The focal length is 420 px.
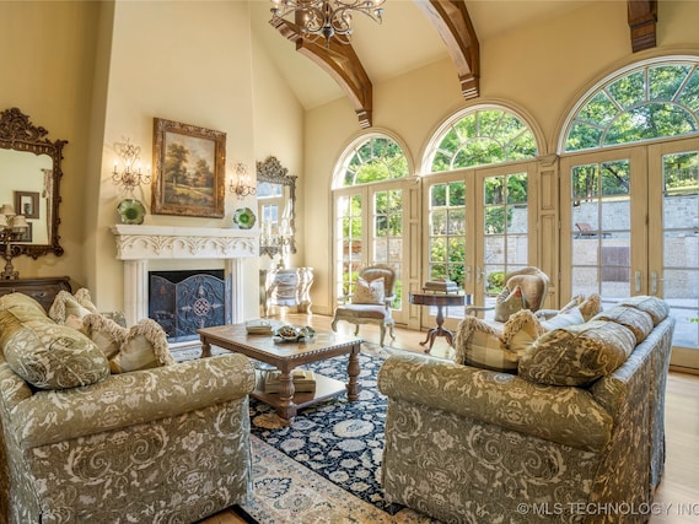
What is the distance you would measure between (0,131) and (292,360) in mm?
4599

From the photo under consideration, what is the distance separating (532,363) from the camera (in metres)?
1.49

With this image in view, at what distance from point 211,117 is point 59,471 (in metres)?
5.03

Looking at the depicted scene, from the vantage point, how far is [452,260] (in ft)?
18.5

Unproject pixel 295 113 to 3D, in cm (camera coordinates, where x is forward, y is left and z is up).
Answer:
(754, 97, 268)

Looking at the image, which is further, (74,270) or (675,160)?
(74,270)

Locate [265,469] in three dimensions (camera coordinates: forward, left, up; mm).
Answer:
(2222, 443, -1101)

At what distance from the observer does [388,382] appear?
1795 mm

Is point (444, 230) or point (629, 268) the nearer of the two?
point (629, 268)

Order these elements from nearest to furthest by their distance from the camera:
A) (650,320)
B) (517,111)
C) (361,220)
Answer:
(650,320)
(517,111)
(361,220)

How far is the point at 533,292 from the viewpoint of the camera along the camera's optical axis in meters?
3.98

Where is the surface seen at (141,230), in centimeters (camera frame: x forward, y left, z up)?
(484, 240, 37)

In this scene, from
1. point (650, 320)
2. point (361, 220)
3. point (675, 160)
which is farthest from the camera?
point (361, 220)

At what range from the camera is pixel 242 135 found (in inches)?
233

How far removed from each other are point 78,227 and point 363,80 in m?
4.47

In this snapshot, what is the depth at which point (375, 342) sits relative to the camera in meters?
5.07

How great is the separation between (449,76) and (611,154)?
2286mm

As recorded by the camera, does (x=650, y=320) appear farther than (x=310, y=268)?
No

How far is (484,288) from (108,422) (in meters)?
4.60

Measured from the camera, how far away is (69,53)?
5.17m

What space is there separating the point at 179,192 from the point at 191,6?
7.73 ft

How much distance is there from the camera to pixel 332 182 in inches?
283

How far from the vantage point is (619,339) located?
1.54 meters
